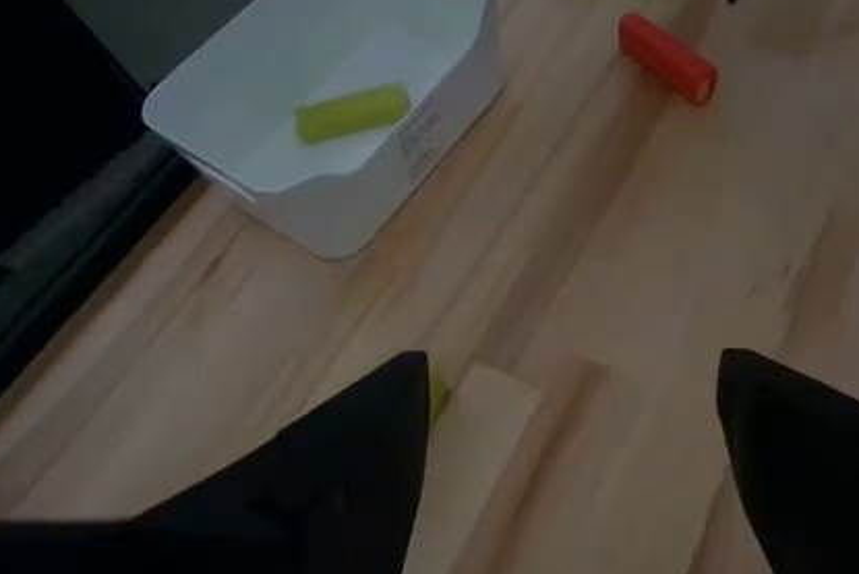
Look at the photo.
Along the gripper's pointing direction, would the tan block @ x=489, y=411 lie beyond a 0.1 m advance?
Yes.
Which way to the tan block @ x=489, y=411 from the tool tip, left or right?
Left for the tan block @ x=489, y=411.
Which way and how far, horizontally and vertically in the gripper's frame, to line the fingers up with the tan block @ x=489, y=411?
The gripper should go 0.022 m left and 0.134 m down.
